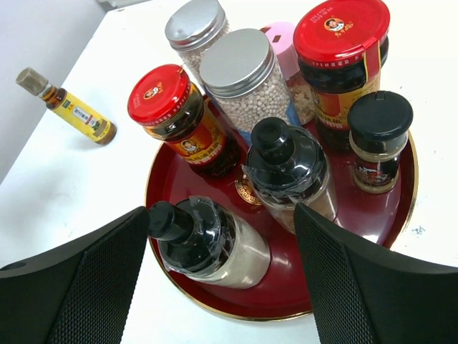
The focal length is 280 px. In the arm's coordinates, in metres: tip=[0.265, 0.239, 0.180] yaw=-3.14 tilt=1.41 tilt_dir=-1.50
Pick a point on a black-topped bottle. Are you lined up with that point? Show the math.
Black-topped bottle: at (207, 244)
Going straight down, the gripper lands at: (294, 268)
Gap right in the image ≈ -0.033 m
Gap up in the image ≈ -0.002 m
Image right, in the arm's axes = (cos(yaw), sin(yaw)) = (cos(-3.14), sin(-3.14)) = (-1.000, -0.002)
Image up, in the arm's axes = (-sin(yaw), cos(yaw)) = (0.002, -1.000)
Move = gap right · image right + gap up · image up = -0.033 · (-1.000, -0.002) + (-0.002) · (0.002, -1.000) = (0.033, 0.002) m
Target = tip + move = (0.265, 0.239) + (0.033, 0.002) = (0.298, 0.241) m
Length of the move = √(0.033² + 0.002²) = 0.033 m
Lined up (within 0.02 m)? 0.033 ≥ 0.02, so no
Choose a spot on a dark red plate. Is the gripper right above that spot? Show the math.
Dark red plate: at (377, 218)
Going straight down, the gripper lands at: (294, 268)
Gap right in the image ≈ 0.084 m
Gap up in the image ≈ 0.036 m
Image right, in the arm's axes = (cos(yaw), sin(yaw)) = (cos(-3.14), sin(-3.14)) = (-1.000, -0.002)
Image up, in the arm's axes = (-sin(yaw), cos(yaw)) = (0.002, -1.000)
Move = gap right · image right + gap up · image up = 0.084 · (-1.000, -0.002) + 0.036 · (0.002, -1.000) = (-0.084, -0.036) m
Target = tip + move = (0.265, 0.239) + (-0.084, -0.036) = (0.181, 0.203) m
Length of the move = √((-0.084)² + (-0.036)²) = 0.091 m
Lined up (within 0.02 m)? 0.091 ≥ 0.02, so no
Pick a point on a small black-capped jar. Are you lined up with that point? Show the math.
Small black-capped jar: at (381, 116)
Going straight down, the gripper lands at: (294, 268)
Gap right in the image ≈ 0.095 m
Gap up in the image ≈ 0.070 m
Image right, in the arm's axes = (cos(yaw), sin(yaw)) = (cos(-3.14), sin(-3.14)) = (-1.000, -0.002)
Image up, in the arm's axes = (-sin(yaw), cos(yaw)) = (0.002, -1.000)
Move = gap right · image right + gap up · image up = 0.095 · (-1.000, -0.002) + 0.070 · (0.002, -1.000) = (-0.095, -0.070) m
Target = tip + move = (0.265, 0.239) + (-0.095, -0.070) = (0.170, 0.169) m
Length of the move = √((-0.095)² + (-0.070)²) = 0.118 m
Lined up (within 0.02 m)? 0.118 ≥ 0.02, so no
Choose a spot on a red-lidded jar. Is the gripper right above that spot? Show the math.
Red-lidded jar: at (340, 37)
Going straight down, the gripper lands at: (294, 268)
Gap right in the image ≈ 0.083 m
Gap up in the image ≈ 0.121 m
Image right, in the arm's axes = (cos(yaw), sin(yaw)) = (cos(-3.14), sin(-3.14)) = (-1.000, -0.002)
Image up, in the arm's axes = (-sin(yaw), cos(yaw)) = (0.002, -1.000)
Move = gap right · image right + gap up · image up = 0.083 · (-1.000, -0.002) + 0.121 · (0.002, -1.000) = (-0.083, -0.121) m
Target = tip + move = (0.265, 0.239) + (-0.083, -0.121) = (0.182, 0.118) m
Length of the move = √((-0.083)² + (-0.121)²) = 0.147 m
Lined up (within 0.02 m)? 0.147 ≥ 0.02, so no
